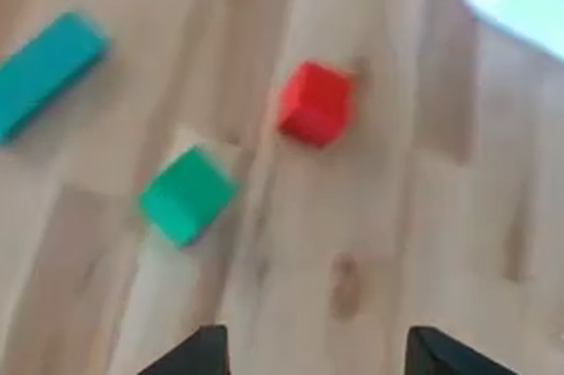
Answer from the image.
1. For a person standing opposite the camera and facing it, which side of the green bar seen at (35, 75) is the red cube seen at (313, 101) on from their point of view, right or left?
left
2. To widen the gap between the green cube seen at (188, 196) and the red cube seen at (313, 101) by nudging only the red cube seen at (313, 101), which side of the red cube seen at (313, 101) do you touch, right or left, in the camera's view?
left
3. If the photo were mistakenly rotated 180 degrees and then flipped top-to-bottom, which side of centre would the green bar seen at (35, 75) be on, right or left?
right
4. Pulling a blind down over this picture from the top, which disappears first: the red cube seen at (313, 101) or the green cube seen at (188, 196)?
the red cube
